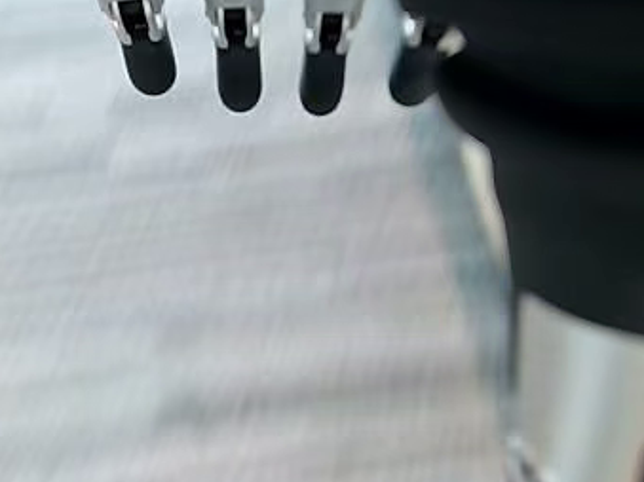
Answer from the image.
How far is point x=329, y=59 from me, looking through this camera?
Options: 186 mm | 371 mm
186 mm
checking depth order, point x=289, y=272 or point x=473, y=33 nearer the camera?
Options: point x=289, y=272 | point x=473, y=33
point x=473, y=33
What distance separates point x=593, y=232 from the camera?
Options: 126 mm | 64 mm
64 mm
Depth of point x=536, y=207 from the viewer?
Options: 102 mm | 69 mm
69 mm
At what distance from the camera does point x=291, y=274 appear?
Options: 281 mm | 193 mm | 408 mm | 593 mm
593 mm
